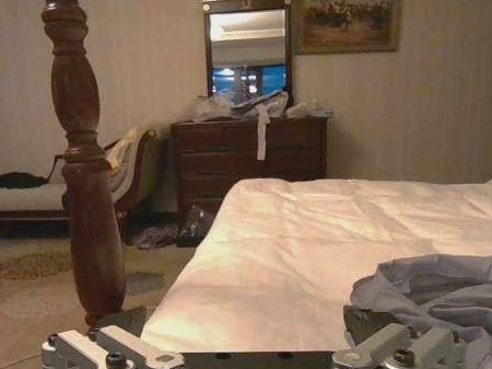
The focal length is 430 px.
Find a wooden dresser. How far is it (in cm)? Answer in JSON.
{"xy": [214, 152], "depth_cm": 334.0}
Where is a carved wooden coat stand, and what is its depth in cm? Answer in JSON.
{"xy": [95, 243], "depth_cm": 80.9}
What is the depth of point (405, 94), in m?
3.571
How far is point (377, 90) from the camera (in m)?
3.586
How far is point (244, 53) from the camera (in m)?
3.588
